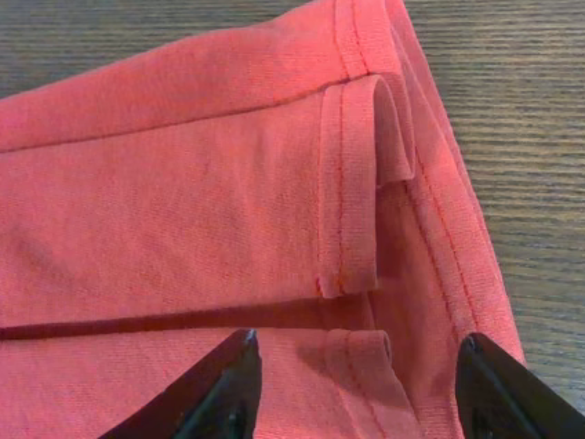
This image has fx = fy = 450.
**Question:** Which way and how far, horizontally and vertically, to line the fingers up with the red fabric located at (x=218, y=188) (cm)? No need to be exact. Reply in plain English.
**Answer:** Jog 4 centimeters left and 2 centimeters up.

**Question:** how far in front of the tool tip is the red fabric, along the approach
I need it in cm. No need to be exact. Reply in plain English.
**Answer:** 4 centimeters ahead.

